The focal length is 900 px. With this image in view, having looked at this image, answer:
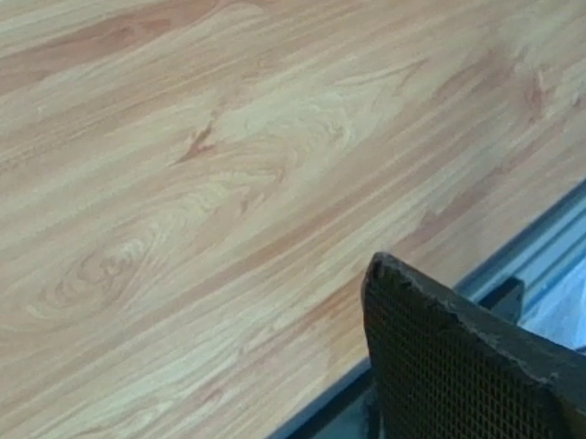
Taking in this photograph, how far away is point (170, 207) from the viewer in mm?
396

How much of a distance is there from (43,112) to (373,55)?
0.223 metres

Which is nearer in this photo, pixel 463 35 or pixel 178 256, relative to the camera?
pixel 178 256

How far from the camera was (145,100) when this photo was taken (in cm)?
36.0

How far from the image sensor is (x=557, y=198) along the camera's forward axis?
0.794 meters

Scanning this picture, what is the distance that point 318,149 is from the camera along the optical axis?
47.8 cm

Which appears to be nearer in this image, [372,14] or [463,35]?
[372,14]

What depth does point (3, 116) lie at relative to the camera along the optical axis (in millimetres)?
305

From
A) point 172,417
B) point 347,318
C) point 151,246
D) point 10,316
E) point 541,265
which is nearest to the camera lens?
point 10,316

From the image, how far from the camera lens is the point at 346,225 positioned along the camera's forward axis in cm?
52.5

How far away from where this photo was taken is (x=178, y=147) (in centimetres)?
38.8

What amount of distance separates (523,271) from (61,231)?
0.503m

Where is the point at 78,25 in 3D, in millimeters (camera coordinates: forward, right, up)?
(319, -79, 71)

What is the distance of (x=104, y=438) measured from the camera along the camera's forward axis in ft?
1.353

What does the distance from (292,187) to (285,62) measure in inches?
2.77

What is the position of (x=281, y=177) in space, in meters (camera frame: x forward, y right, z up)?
(0.458, -0.008, 0.021)

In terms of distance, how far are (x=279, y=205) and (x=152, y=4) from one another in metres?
0.150

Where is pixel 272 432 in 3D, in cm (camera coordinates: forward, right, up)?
(54.9, -1.5, -12.6)

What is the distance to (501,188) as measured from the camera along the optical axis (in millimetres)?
691

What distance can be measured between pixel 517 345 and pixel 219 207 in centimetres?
31.9

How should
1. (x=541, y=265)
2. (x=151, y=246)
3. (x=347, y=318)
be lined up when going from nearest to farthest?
(x=151, y=246), (x=347, y=318), (x=541, y=265)

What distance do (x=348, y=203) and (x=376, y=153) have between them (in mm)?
34

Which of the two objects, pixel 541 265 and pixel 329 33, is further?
pixel 541 265
